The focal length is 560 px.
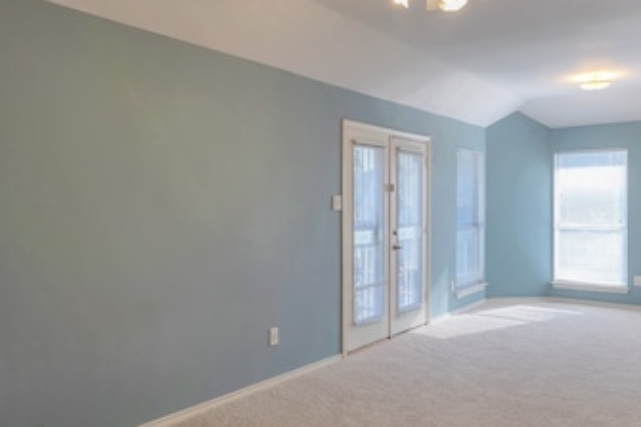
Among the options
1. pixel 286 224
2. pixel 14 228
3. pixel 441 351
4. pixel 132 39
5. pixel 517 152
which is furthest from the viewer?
pixel 517 152

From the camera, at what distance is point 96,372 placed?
307 centimetres

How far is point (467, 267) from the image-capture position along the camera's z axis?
711 centimetres

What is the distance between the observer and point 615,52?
5003 mm

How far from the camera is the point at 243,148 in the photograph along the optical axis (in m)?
3.97

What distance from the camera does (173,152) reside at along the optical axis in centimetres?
349

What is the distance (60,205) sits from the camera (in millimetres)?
2915

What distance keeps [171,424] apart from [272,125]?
85.9 inches

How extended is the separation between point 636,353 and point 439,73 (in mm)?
3170

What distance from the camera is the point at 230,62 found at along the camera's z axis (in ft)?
12.7

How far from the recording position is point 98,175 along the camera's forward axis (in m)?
3.09

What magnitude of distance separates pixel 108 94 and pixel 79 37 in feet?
1.07

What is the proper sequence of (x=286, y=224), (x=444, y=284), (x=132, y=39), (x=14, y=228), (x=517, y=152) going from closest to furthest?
(x=14, y=228), (x=132, y=39), (x=286, y=224), (x=444, y=284), (x=517, y=152)

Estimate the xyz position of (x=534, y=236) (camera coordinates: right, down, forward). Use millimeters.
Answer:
(2991, 324, 7806)

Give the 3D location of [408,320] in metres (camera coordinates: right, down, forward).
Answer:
(0.92, 1.12, 5.85)

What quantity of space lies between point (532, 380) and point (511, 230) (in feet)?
12.0

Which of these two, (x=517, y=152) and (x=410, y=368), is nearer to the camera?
(x=410, y=368)

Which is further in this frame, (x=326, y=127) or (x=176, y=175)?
(x=326, y=127)

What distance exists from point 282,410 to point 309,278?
3.86 ft

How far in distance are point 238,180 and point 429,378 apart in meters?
2.12

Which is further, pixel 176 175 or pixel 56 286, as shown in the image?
pixel 176 175

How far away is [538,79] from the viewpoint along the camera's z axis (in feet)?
19.9

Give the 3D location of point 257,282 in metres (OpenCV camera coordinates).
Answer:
(-0.46, 0.50, 4.08)
